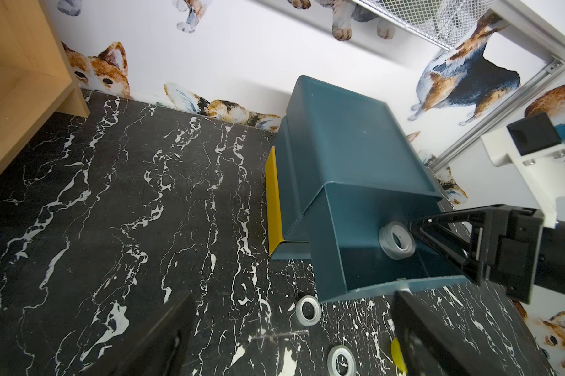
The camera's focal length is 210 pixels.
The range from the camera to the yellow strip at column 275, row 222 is 367 mm.
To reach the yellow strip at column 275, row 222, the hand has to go left.
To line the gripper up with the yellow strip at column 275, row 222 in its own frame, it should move 35 mm to the left and 135 mm down.
